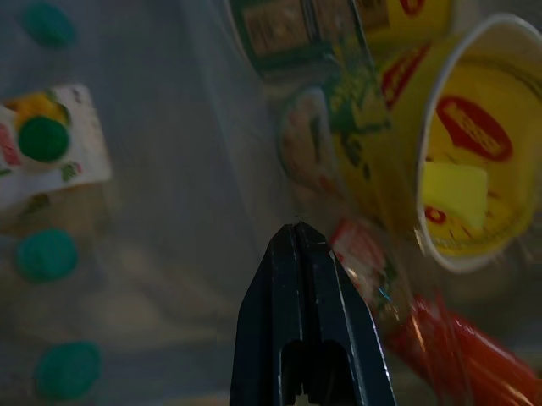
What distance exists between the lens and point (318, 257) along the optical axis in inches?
3.24

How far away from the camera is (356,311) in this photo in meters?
0.070

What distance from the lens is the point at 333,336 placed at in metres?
0.065

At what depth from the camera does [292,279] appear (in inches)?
3.03

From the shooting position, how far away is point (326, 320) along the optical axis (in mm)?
68

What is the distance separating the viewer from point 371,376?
6.0cm

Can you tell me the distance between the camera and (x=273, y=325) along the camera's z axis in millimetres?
68

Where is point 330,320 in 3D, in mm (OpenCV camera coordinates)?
(12, 24, 68)

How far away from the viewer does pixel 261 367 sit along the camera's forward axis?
6.3 centimetres

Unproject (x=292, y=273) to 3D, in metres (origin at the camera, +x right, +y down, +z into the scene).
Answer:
(0.005, 0.017, 0.079)

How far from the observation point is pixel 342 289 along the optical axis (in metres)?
0.074
